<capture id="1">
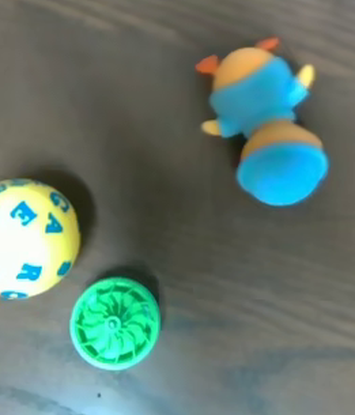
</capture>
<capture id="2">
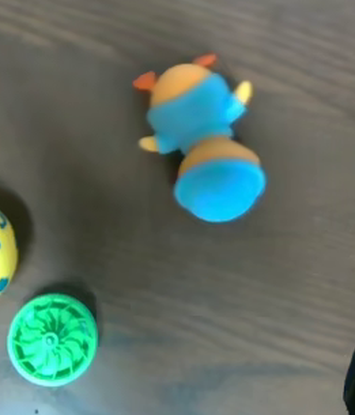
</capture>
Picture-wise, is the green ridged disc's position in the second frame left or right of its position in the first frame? Left
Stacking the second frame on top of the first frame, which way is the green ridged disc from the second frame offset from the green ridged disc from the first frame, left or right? Left
